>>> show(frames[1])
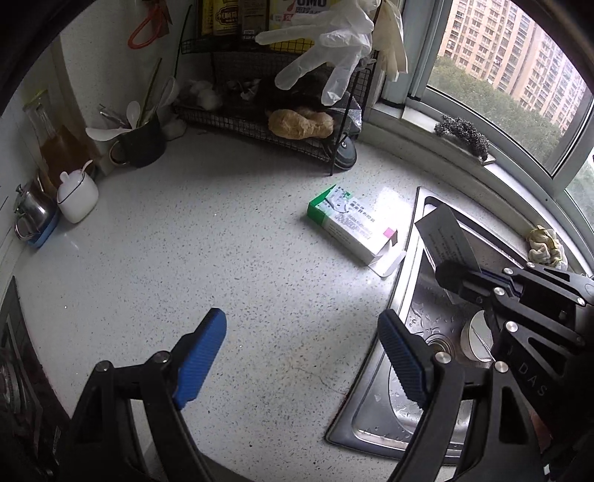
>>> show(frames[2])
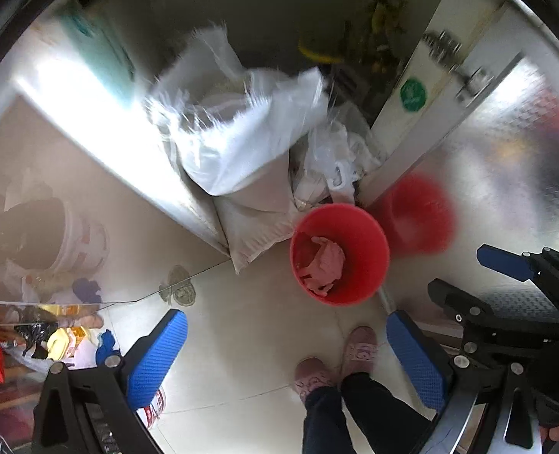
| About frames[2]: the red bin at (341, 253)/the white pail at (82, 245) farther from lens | the red bin |
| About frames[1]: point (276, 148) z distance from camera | 37.4 centimeters |
